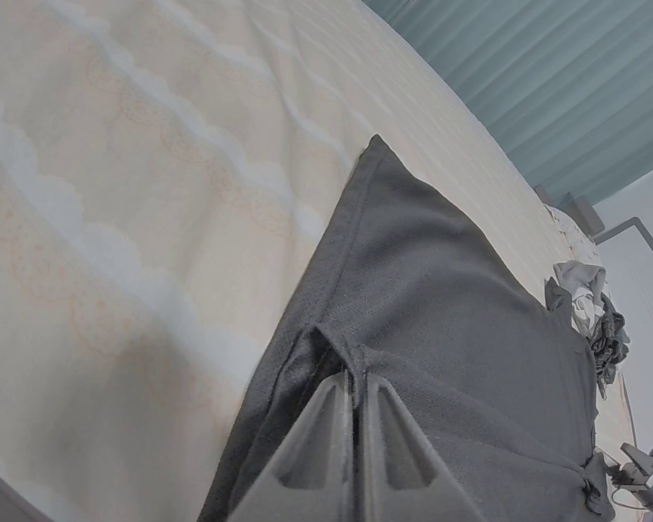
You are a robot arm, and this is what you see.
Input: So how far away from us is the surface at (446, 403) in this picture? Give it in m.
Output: 0.131 m
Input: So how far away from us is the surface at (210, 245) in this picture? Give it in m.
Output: 0.106 m
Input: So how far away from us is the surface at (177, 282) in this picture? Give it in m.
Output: 0.092 m
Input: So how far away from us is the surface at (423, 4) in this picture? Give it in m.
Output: 0.988 m
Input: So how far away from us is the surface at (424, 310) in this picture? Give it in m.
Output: 0.161 m
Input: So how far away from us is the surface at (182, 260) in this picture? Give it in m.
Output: 0.097 m
